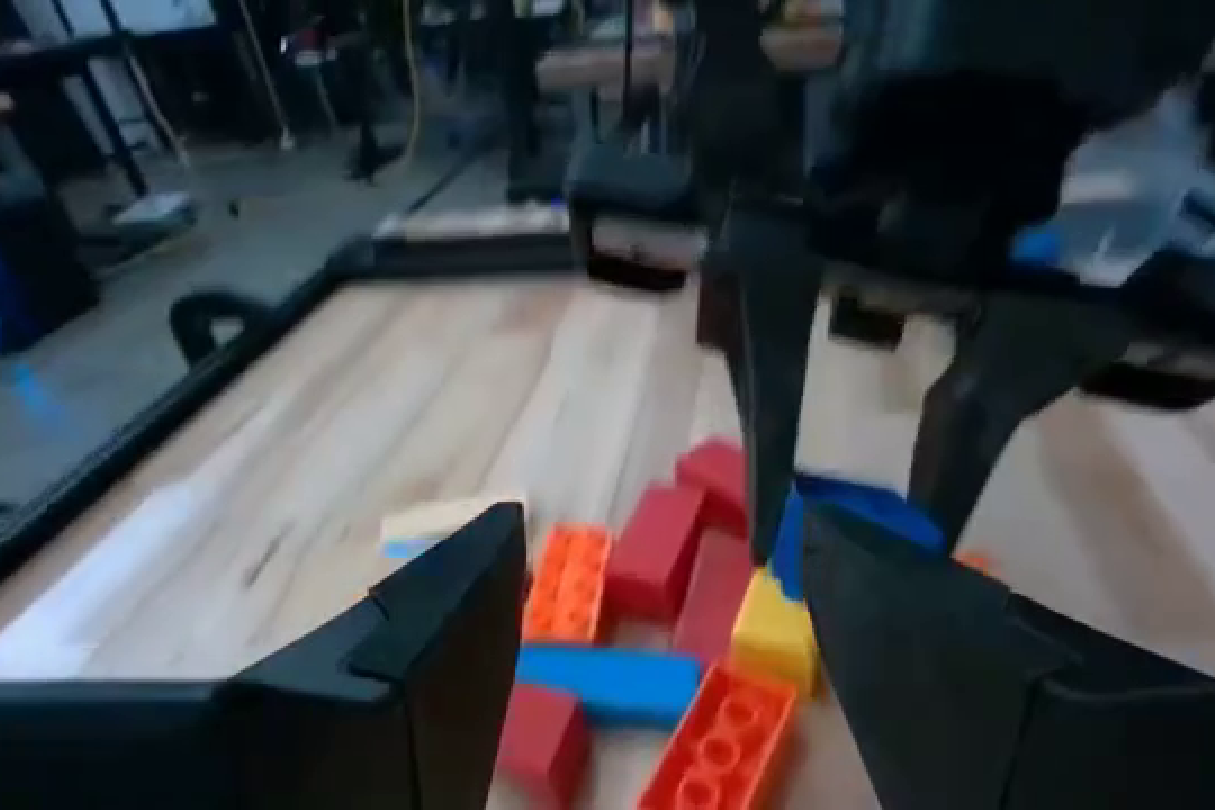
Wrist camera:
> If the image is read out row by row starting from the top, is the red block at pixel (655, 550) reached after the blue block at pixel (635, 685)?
No.
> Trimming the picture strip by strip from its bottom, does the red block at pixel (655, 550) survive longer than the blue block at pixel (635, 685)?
Yes.
